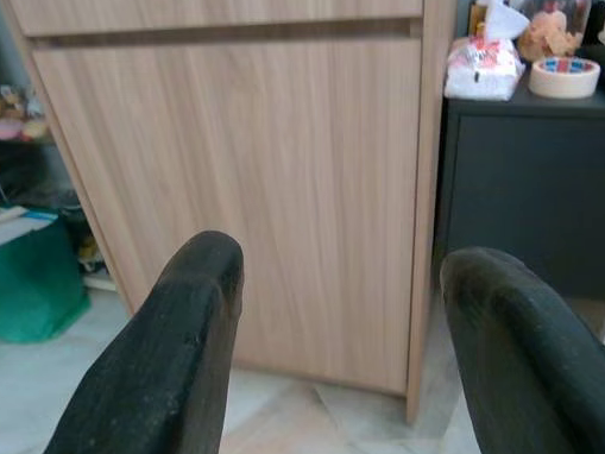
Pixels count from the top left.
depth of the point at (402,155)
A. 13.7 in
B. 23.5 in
B. 23.5 in
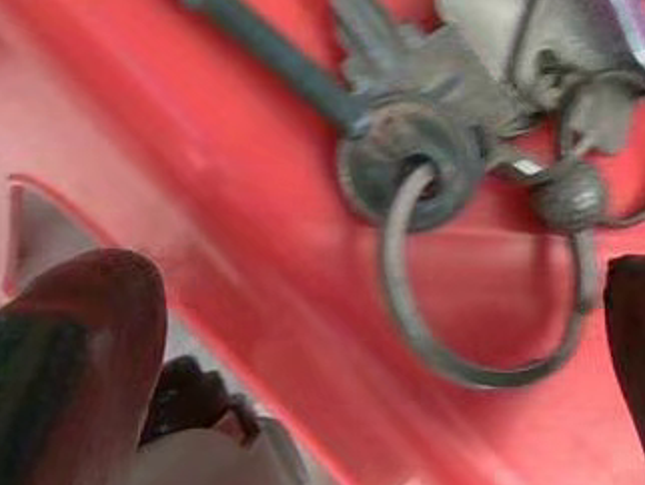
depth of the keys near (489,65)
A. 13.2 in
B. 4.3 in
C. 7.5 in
B. 4.3 in
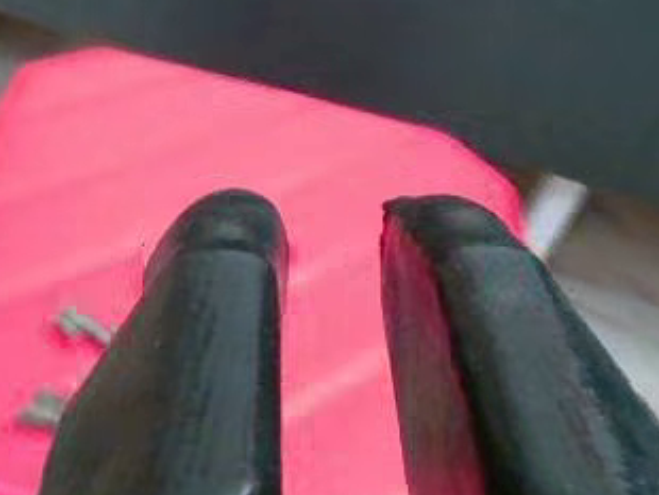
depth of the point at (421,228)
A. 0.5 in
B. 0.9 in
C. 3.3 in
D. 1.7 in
C. 3.3 in
